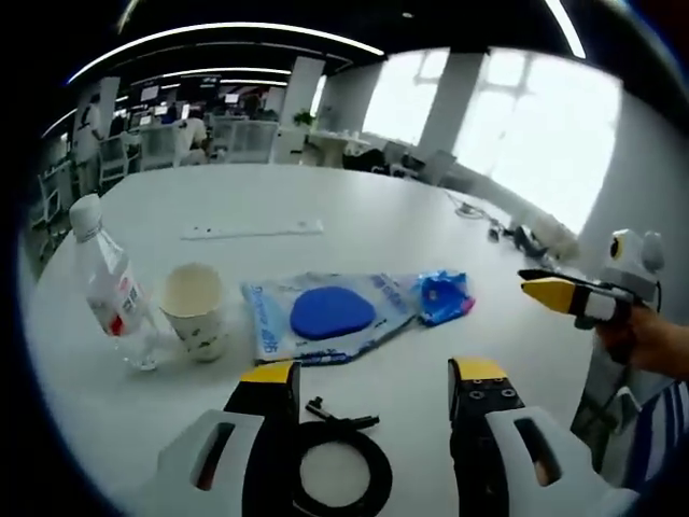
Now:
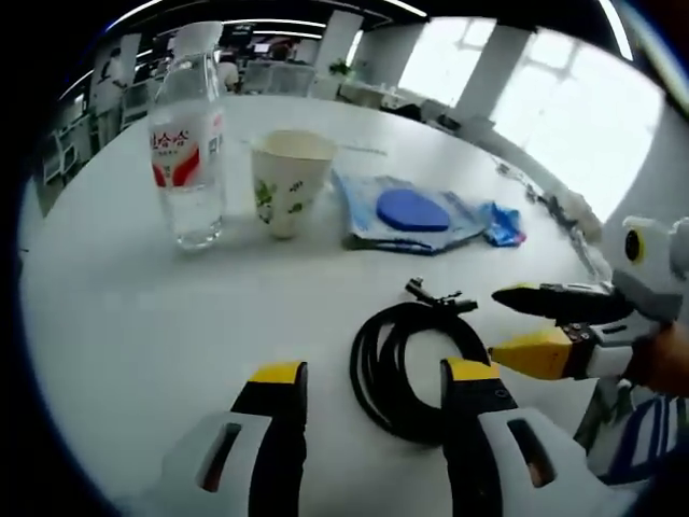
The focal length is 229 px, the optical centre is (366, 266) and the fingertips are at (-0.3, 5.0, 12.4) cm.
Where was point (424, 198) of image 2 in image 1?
[347, 291]
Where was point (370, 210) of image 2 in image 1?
[284, 322]
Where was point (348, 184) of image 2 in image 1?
[260, 297]
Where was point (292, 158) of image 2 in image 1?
[184, 317]
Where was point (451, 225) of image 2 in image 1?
[374, 319]
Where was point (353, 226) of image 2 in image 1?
[260, 350]
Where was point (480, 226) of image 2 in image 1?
[409, 313]
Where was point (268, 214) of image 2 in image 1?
[188, 346]
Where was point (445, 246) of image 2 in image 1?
[359, 351]
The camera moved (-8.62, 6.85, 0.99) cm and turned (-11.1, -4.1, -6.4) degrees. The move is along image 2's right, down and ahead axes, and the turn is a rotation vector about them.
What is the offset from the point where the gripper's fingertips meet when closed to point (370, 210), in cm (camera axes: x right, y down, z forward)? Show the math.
Match in image 1: (284, 322)
Lens distortion: too large to triangulate
Depth ≈ 24.8 cm
Right of the camera = (x − centre x) × depth ÷ focal length = (370 − 366) × 24.8 ÷ 229 = 0.4 cm
Down from the camera = (y − centre y) × depth ÷ focal length = (210 − 266) × 24.8 ÷ 229 = -6.1 cm
From the fingertips = (right, down, depth) − fingertips = (0.4, -6.1, 24.8) − (-0.3, 5.0, 12.4) = (0.7, -11.1, 12.4) cm
Between the fingers? no
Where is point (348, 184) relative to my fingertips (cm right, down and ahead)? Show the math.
Match in image 1: (260, 297)
Lens distortion: too large to triangulate
Depth ≈ 25.4 cm
Right of the camera ≈ -2.1 cm
Down from the camera ≈ -9.5 cm
From the fingertips = (right, down, depth) − fingertips = (-2.1, -9.5, 25.4) − (-0.3, 5.0, 12.4) = (-1.8, -14.5, 13.0) cm
Between the fingers? no
